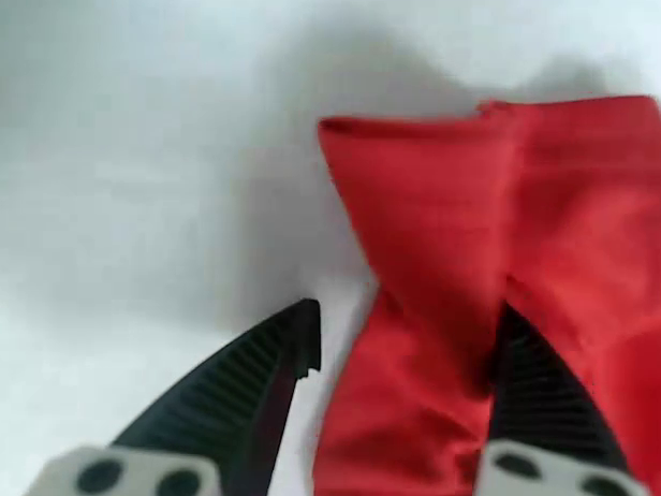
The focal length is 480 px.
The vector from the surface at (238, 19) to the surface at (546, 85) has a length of 7.9 cm.
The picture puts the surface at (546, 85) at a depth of 12.5 cm.
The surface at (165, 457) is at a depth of 7.8 cm.
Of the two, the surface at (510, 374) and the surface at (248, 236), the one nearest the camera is the surface at (510, 374).
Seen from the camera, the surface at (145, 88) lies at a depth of 11.5 cm.
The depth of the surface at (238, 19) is 11.4 cm.
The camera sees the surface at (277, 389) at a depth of 10.4 cm.
